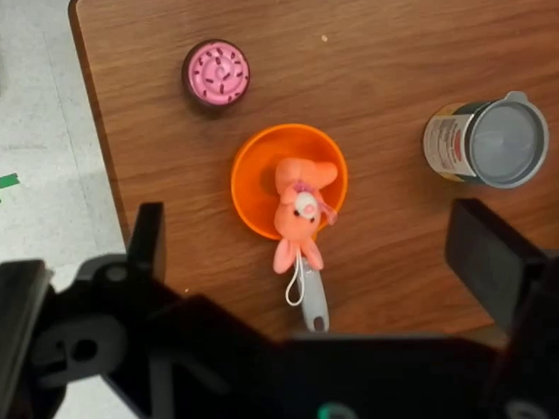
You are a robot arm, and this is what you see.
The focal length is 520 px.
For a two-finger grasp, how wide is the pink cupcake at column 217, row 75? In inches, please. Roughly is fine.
2in or so.

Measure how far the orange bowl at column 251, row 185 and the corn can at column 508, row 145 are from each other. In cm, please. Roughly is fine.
Somewhere around 19cm.

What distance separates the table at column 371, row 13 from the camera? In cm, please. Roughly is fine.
Close to 42cm.

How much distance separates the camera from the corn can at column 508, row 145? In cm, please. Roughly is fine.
I'd estimate 38cm.

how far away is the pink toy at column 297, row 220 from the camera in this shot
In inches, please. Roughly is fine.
The camera is 15in from the pink toy at column 297, row 220.

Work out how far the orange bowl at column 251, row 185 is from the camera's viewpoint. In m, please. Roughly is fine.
0.41m.

